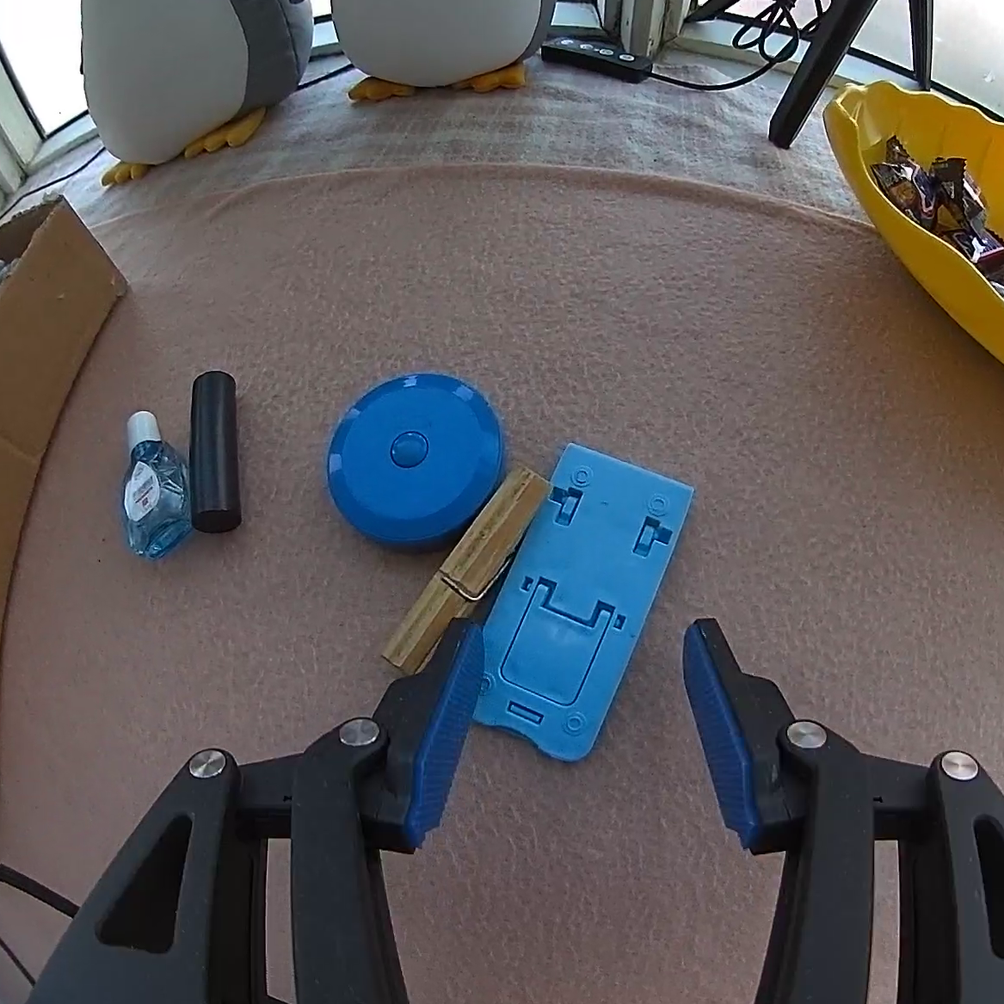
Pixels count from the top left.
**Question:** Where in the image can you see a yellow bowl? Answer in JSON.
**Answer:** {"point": [924, 260]}

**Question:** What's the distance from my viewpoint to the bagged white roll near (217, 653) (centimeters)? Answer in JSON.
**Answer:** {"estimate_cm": null}

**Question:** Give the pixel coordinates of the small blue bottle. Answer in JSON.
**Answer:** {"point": [154, 501]}

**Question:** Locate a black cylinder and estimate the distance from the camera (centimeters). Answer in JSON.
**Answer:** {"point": [214, 453], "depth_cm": 13.2}

